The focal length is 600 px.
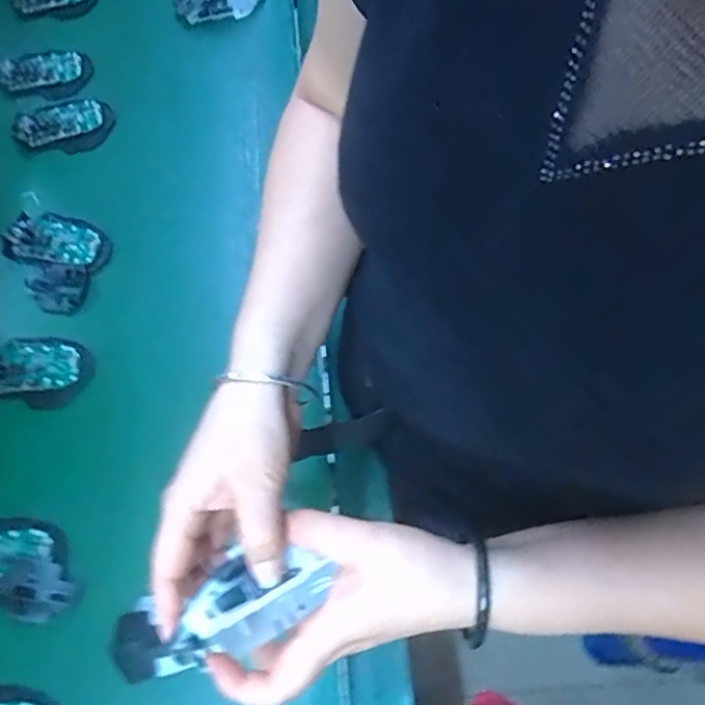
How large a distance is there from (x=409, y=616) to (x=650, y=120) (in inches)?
9.37

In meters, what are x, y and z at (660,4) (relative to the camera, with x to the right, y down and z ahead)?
(0.085, -0.097, 0.171)

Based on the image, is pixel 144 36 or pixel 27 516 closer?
pixel 27 516

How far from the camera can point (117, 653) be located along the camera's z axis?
0.501m

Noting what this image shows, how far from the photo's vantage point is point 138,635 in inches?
19.44

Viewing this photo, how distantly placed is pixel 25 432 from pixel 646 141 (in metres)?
0.582

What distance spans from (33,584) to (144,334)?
0.255m

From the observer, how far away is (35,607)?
51.2 centimetres

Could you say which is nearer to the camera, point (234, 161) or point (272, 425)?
point (272, 425)

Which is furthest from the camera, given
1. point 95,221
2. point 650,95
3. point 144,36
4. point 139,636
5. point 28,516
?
point 144,36

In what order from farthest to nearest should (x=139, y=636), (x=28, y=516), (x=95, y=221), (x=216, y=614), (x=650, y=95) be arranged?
(x=95, y=221) > (x=28, y=516) > (x=139, y=636) > (x=216, y=614) > (x=650, y=95)

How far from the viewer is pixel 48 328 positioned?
2.035 ft

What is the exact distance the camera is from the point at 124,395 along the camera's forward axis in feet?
1.994

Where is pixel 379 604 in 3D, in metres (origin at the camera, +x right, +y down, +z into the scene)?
(0.013, 0.125, 0.297)

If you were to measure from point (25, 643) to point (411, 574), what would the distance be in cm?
39.7

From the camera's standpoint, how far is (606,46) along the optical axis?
7.32 inches

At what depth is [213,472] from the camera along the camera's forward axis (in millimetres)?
309

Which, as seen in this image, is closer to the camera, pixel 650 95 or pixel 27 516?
pixel 650 95

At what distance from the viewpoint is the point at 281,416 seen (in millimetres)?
320

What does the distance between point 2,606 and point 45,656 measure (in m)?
0.059

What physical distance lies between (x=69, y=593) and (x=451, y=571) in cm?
38.3

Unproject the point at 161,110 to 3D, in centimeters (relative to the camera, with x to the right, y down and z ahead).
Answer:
(-23.4, -29.6, 73.0)

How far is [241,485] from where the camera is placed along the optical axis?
304 mm
